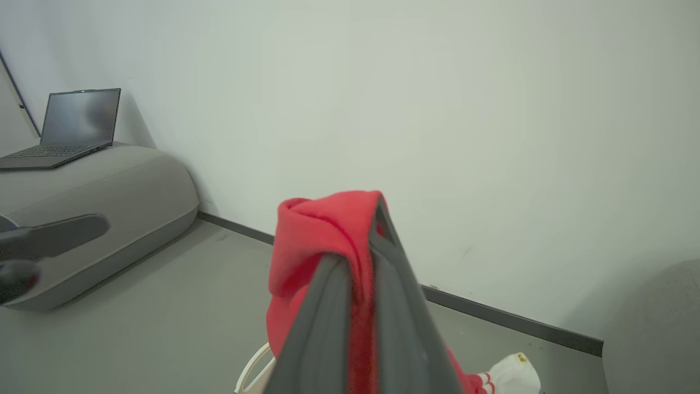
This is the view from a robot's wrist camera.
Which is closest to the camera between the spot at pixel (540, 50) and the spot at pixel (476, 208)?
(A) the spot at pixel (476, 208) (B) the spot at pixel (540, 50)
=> (B)
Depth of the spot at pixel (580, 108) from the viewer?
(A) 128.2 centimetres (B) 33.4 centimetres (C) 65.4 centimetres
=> (B)
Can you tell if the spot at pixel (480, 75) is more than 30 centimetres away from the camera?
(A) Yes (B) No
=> (A)
